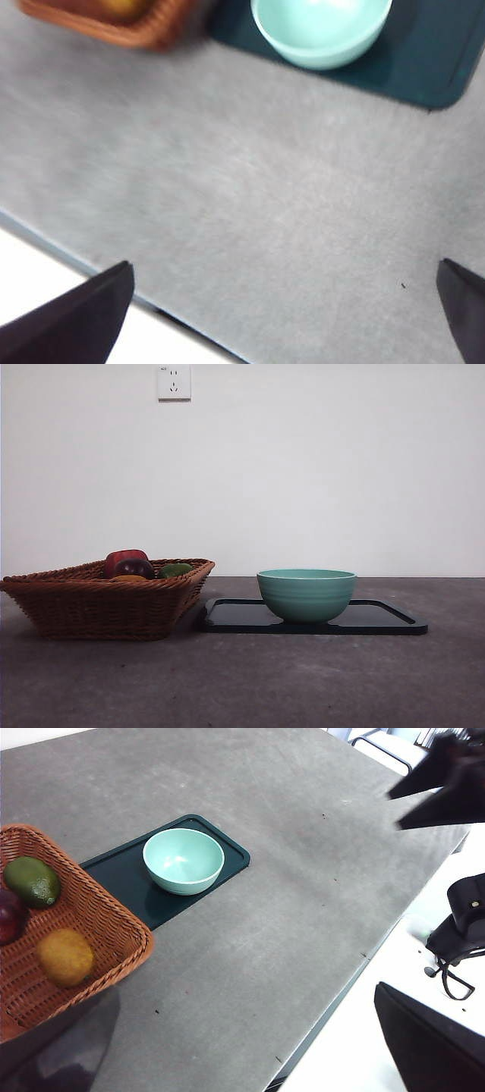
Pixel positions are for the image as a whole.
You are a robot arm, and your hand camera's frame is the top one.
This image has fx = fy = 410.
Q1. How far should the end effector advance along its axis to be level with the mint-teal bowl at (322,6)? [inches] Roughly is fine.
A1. 13 inches

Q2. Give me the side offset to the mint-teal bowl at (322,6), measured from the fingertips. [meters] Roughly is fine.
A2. right by 0.04 meters

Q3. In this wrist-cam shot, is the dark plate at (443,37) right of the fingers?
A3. yes

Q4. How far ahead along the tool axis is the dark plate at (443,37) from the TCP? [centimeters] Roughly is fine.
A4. 29 centimeters

